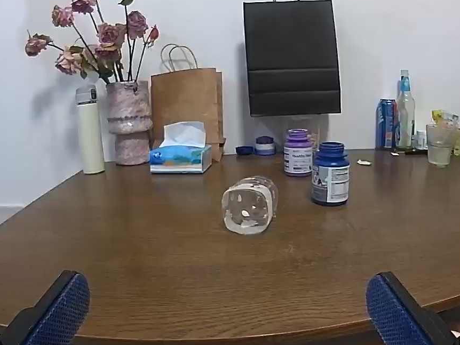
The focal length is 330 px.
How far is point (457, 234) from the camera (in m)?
0.371
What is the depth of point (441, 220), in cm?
42.3
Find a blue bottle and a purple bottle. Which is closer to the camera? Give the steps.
Blue bottle: at (331, 167), depth ≈ 50.5 cm
Purple bottle: at (298, 150), depth ≈ 69.5 cm
Depths: 50.5 < 69.5
Answer: blue bottle
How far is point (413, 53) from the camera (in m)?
0.942
